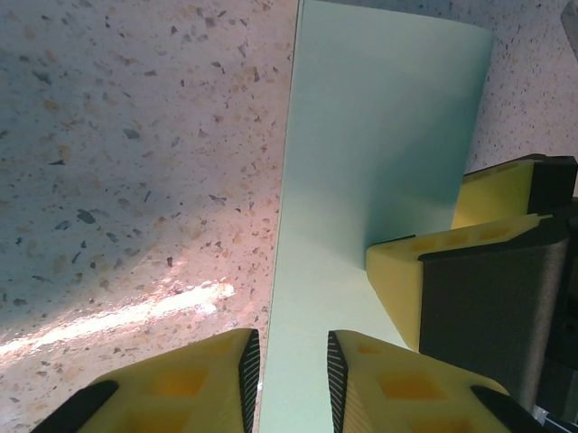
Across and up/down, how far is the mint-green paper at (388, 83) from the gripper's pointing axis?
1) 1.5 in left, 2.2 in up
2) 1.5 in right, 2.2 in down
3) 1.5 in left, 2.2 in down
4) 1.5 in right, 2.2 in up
4)
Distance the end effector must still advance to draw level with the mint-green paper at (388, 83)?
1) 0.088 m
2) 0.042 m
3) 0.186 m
1)
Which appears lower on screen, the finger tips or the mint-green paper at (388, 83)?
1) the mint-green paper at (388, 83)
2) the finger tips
2)
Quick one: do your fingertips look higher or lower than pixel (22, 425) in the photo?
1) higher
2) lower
1)
